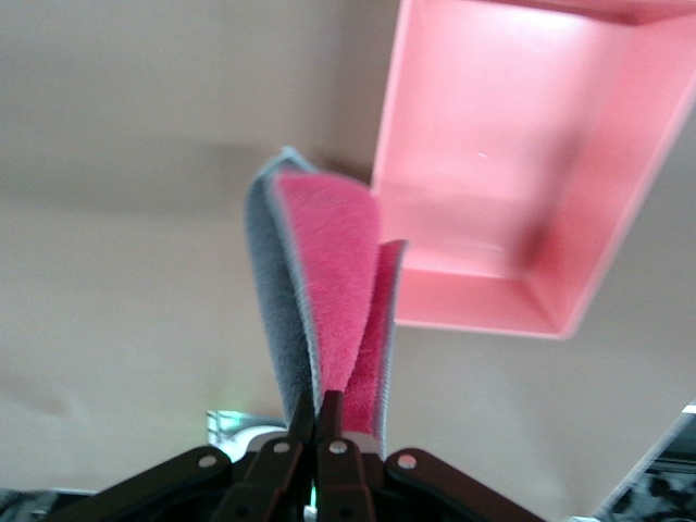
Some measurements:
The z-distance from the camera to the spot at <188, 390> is 25.4 inches.
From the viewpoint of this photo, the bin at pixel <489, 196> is 19.2 inches away.
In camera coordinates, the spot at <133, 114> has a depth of 17.1 inches.
